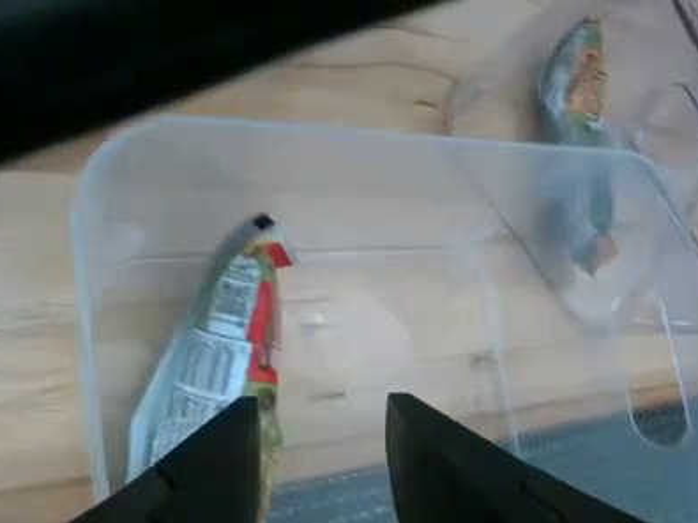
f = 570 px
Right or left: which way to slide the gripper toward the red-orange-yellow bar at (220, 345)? left
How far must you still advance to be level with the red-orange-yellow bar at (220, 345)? 5.5 cm
